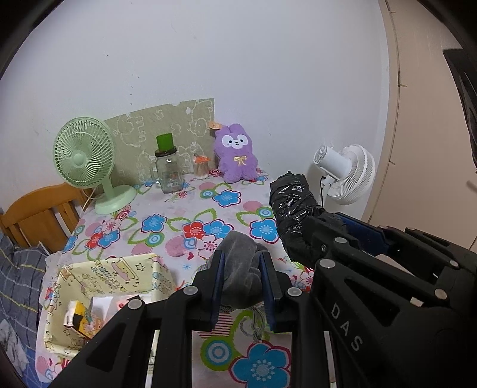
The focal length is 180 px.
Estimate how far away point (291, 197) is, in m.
0.164
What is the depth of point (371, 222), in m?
1.094
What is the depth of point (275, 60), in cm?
53.4
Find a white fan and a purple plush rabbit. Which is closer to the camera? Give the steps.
White fan: pixel (350, 169), depth: about 66.6 cm
Purple plush rabbit: pixel (232, 146), depth: about 58.8 cm
Comparison: 58.8 < 66.6
Closer: purple plush rabbit
